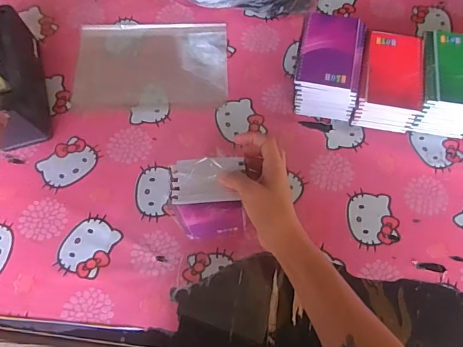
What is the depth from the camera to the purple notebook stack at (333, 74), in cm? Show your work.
Edges: (335, 15), (320, 118)
Actual span across the view: about 16.5 cm
Apparent span = sqrt((335 - 320)^2 + (118 - 15)^2) = 104 px
Focal length: about 400 px
Distance = focal length * actual span / apparent span = 400 * 16.5 / 104 = 63.5 cm
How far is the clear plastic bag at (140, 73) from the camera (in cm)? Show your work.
Edges: (74, 70), (227, 66)
Actual span across the view: about 26.0 cm
Apparent span = sqrt((227 - 74)^2 + (70 - 66)^2) = 153 px
Distance = focal length * actual span / apparent span = 400 * 26.0 / 153 = 68.0 cm
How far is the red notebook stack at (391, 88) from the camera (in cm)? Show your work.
Edges: (402, 35), (383, 131)
Actual span across the view: about 15.4 cm
Apparent span = sqrt((402 - 383)^2 + (131 - 35)^2) = 98 px
Distance = focal length * actual span / apparent span = 400 * 15.4 / 98 = 62.9 cm
